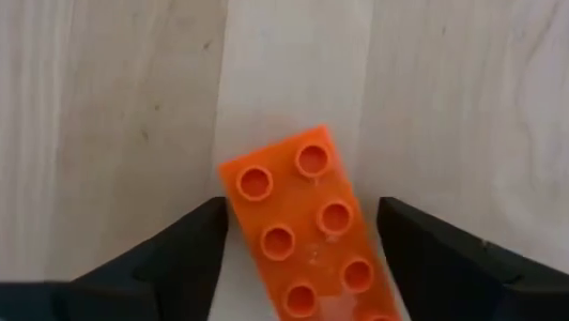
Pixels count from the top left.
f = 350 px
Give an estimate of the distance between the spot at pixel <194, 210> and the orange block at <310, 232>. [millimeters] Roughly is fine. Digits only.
32
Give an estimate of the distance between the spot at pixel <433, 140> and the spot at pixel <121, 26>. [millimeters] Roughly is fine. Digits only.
103
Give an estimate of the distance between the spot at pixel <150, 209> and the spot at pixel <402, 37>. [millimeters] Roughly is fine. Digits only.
95
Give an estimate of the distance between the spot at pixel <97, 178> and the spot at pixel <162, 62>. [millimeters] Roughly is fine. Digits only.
39
